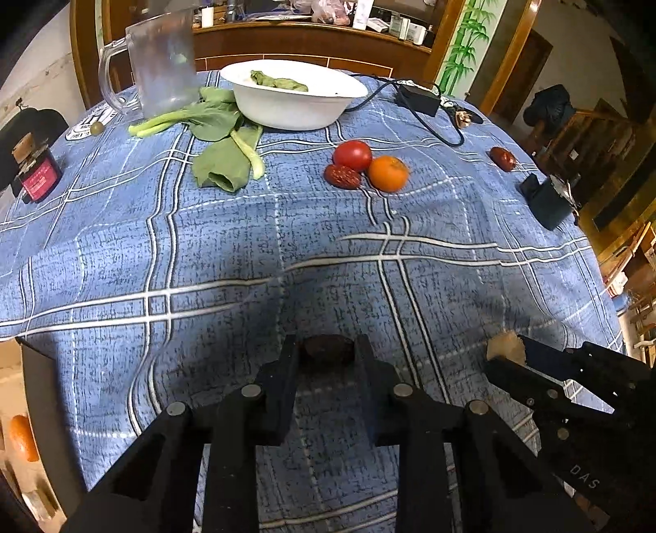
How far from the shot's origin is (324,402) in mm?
115

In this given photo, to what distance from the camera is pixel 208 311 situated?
0.413 feet

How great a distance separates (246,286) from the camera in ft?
0.450

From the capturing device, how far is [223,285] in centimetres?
13.5

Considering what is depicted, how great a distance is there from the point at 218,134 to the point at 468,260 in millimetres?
249

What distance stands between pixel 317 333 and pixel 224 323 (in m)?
0.049

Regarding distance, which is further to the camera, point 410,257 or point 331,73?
point 331,73

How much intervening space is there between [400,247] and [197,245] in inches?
5.32

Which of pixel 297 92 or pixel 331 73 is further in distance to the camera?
pixel 331 73

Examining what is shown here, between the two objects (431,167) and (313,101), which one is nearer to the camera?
(313,101)

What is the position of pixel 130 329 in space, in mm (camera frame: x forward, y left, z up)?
(112, 115, -31)

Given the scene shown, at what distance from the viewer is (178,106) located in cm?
20.9

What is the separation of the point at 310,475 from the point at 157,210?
193 mm

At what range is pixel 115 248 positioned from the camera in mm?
130

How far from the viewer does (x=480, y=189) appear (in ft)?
0.639

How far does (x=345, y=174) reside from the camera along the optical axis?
0.183 m

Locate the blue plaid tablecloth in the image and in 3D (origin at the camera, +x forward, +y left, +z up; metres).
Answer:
(230, 229), at (0.154, 0.063, 0.030)

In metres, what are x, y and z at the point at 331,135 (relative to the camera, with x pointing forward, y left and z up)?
(0.227, -0.005, 0.142)
